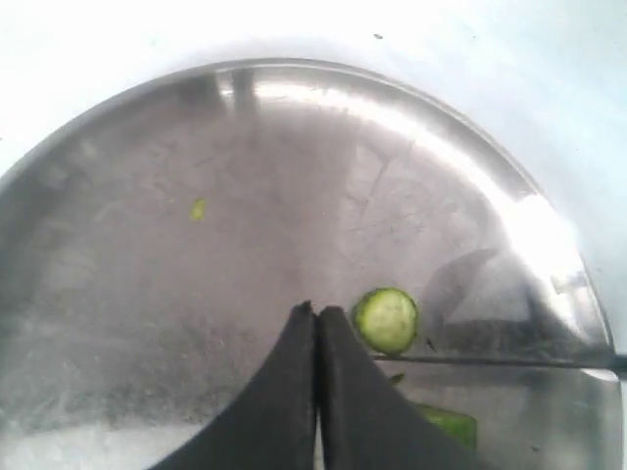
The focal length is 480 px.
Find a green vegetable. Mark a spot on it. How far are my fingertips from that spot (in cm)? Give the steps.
Where the fingertips would meet: at (318, 341), depth ~ 12.0 cm
Green vegetable: at (386, 312), depth ~ 19.5 cm
Ahead = object depth - fingertip depth = 19.5 - 12.0 = 7.5 cm
Right of the fingertips ~ 2.9 cm
Down from the fingertips ~ 0.8 cm
Total distance = sqrt(ahead**2 + right**2 + down**2) = sqrt(7.5**2 + 2.9**2 + 0.8**2) = 8.1 cm
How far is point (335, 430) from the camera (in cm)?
6.9
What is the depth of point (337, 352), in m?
0.091
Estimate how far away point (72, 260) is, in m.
0.176
